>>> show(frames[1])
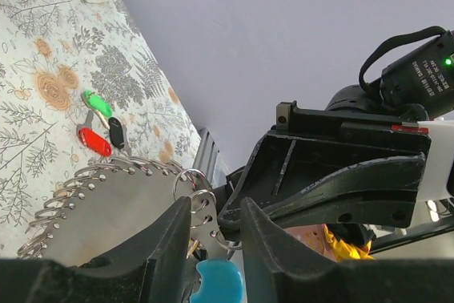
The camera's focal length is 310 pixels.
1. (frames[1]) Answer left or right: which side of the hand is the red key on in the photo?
Left
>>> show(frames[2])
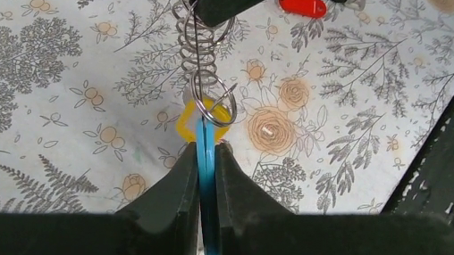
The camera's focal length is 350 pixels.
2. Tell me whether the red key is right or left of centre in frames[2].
Right
